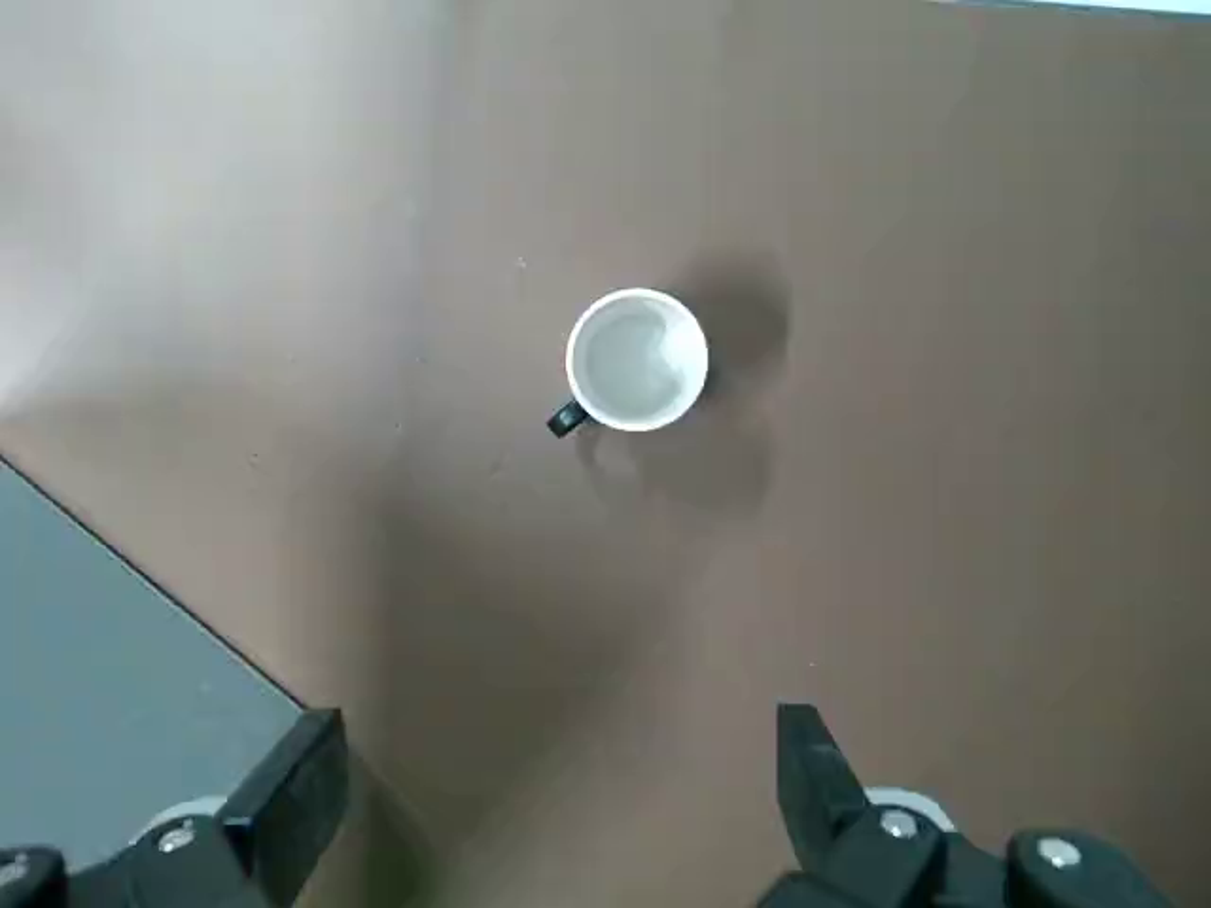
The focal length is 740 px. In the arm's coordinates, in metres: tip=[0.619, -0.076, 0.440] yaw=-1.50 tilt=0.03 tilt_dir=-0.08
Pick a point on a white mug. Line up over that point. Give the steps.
White mug: at (636, 345)
Spot straight below the gripper: (596, 480)
Gap right in the image: about 0.032 m
Gap up in the image: about 0.106 m
Image right, in the arm's axes = (cos(yaw), sin(yaw)) = (cos(-1.50), sin(-1.50)) = (0.071, -0.997)
Image up, in the arm's axes = (-sin(yaw), cos(yaw)) = (0.997, 0.071)
Move = gap right * image right + gap up * image up = 0.032 * (0.071, -0.997) + 0.106 * (0.997, 0.071) = (0.108, -0.024) m
Target = tip + move = (0.619, -0.076) + (0.108, -0.024) = (0.727, -0.100) m
Distance to move = sqrt(0.108^2 + (-0.024)^2) = 0.111 m
Lined up to begin with (within 0.02 m)? 0.111 >= 0.02, so no
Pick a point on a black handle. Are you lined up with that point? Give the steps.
Black handle: at (570, 415)
Spot straight below the gripper: (596, 480)
Gap right in the image: about -0.017 m
Gap up in the image: about 0.054 m
Image right, in the arm's axes = (cos(yaw), sin(yaw)) = (cos(-1.50), sin(-1.50)) = (0.071, -0.997)
Image up, in the arm's axes = (-sin(yaw), cos(yaw)) = (0.997, 0.071)
Move = gap right * image right + gap up * image up = -0.017 * (0.071, -0.997) + 0.054 * (0.997, 0.071) = (0.053, 0.021) m
Target = tip + move = (0.619, -0.076) + (0.053, 0.021) = (0.672, -0.055) m
Distance to move = sqrt(0.053^2 + 0.021^2) = 0.057 m
Lined up (within 0.02 m)? 0.057 >= 0.02, so no
